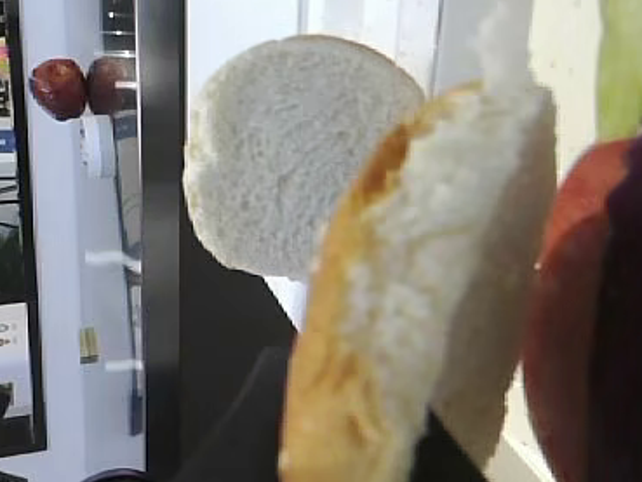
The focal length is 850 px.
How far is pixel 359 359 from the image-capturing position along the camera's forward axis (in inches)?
3.27

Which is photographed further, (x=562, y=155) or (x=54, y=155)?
(x=54, y=155)

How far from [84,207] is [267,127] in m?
1.215

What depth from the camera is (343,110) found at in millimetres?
271

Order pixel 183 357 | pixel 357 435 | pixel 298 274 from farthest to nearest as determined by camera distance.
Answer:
pixel 183 357, pixel 298 274, pixel 357 435

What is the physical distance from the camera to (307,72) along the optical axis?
0.264 m

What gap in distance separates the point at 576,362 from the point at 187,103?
0.595m

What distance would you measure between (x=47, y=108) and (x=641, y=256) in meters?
1.089

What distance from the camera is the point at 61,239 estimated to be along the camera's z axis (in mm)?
1464

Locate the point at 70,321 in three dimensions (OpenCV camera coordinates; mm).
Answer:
(-445, 141, 1536)

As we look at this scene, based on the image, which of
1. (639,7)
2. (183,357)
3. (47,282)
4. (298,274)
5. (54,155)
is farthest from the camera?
(47,282)

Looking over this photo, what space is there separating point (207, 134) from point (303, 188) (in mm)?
36

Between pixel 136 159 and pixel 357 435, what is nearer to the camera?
pixel 357 435

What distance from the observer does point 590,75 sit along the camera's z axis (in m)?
0.212

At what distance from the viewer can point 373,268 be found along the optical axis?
0.086 meters

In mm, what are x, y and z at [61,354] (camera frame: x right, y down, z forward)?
(-469, 203, 1571)

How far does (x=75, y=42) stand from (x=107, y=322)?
0.495m

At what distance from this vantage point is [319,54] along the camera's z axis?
26.3cm

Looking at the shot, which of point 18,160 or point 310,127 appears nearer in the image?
point 310,127

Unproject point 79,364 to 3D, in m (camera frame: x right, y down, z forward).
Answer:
(-0.438, 0.222, 1.572)

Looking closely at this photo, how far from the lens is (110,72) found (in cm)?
106.9

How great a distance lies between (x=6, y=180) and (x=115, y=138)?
10.851 ft

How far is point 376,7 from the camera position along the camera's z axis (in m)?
0.335
